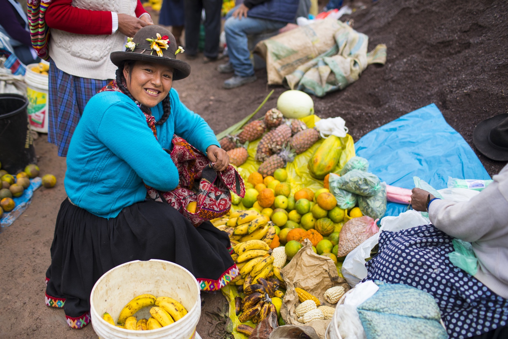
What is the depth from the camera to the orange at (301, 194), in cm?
335.9
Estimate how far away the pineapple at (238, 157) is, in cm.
392.6
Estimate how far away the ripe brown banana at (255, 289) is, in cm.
249.2
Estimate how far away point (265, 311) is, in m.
2.338
